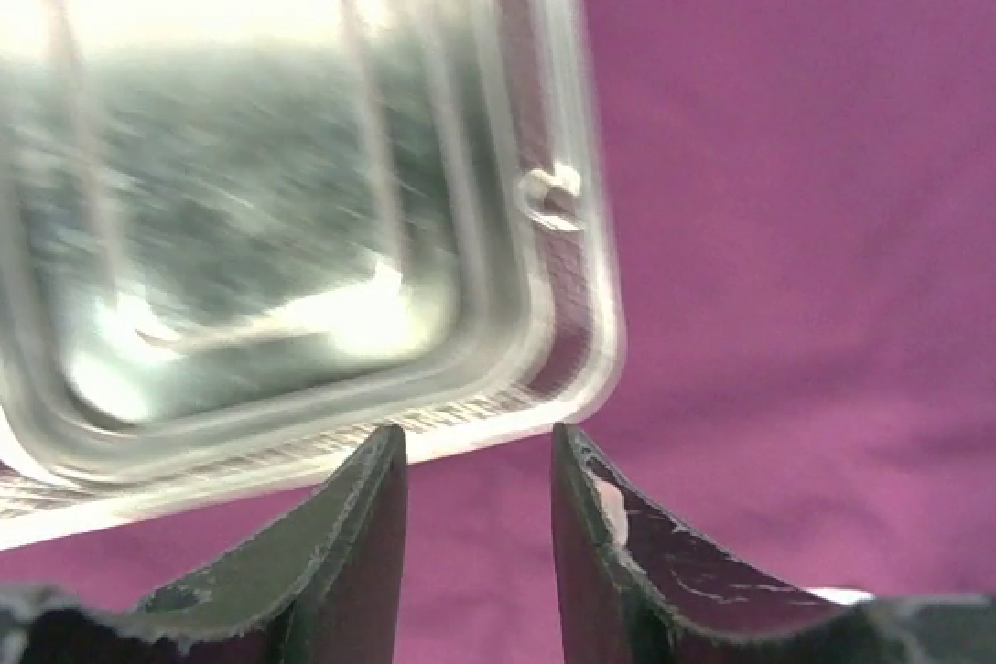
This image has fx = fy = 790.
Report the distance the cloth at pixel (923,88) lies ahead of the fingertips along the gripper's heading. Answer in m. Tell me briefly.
0.244 m forward.
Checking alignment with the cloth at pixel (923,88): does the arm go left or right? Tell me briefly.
Looks like right.
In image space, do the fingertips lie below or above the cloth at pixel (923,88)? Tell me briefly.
In the picture, the fingertips are below the cloth at pixel (923,88).
